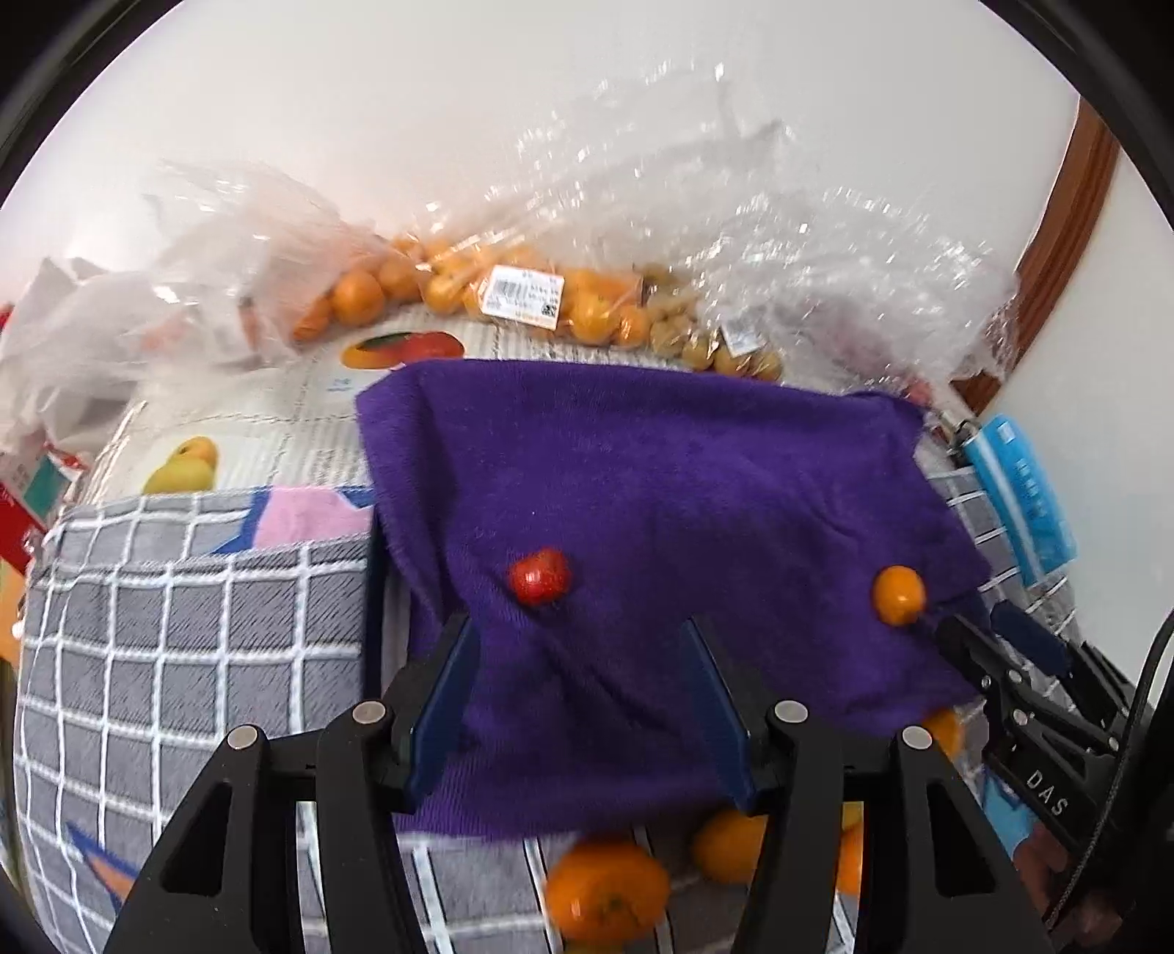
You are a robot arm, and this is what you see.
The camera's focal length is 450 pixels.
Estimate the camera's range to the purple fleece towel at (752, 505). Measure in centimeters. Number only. 23.6
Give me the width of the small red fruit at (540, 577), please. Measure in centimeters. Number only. 2.5
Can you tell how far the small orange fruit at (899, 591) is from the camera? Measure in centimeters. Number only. 19.5
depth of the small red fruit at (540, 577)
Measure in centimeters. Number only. 17.3
